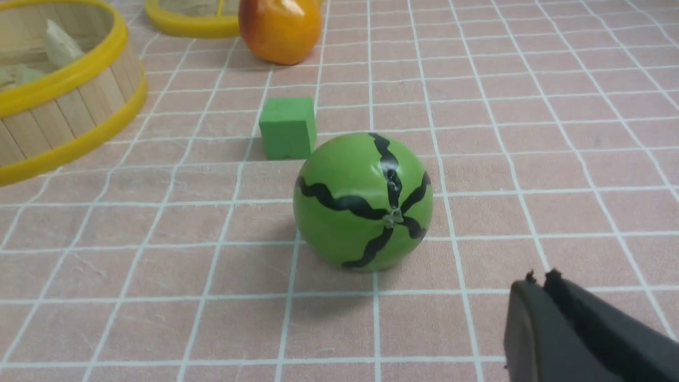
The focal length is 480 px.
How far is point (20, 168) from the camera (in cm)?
36.4
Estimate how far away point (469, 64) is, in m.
0.459
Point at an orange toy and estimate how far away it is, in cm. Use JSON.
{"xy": [279, 23], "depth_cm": 44.7}
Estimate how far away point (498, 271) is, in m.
0.275
